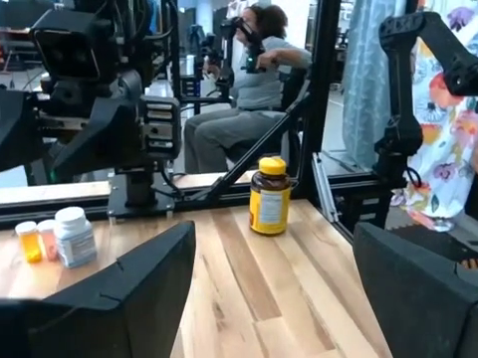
To put a marker next to the white bottle located at (x=74, y=228) on the side farthest from the yellow cap located at (x=271, y=163), should it go on the right or left of the white bottle located at (x=74, y=228) in the photo?
left

With 12 o'clock as straight ahead, which is closer to the direction of the white bottle located at (x=74, y=228) for a viewer at the camera looking where it looks: 3 o'clock or 9 o'clock?
9 o'clock

Suppose the picture is drawn on a screen starting at its top row. Which shows up first, the yellow cap located at (x=271, y=163) or the white bottle located at (x=74, y=228)?
the yellow cap

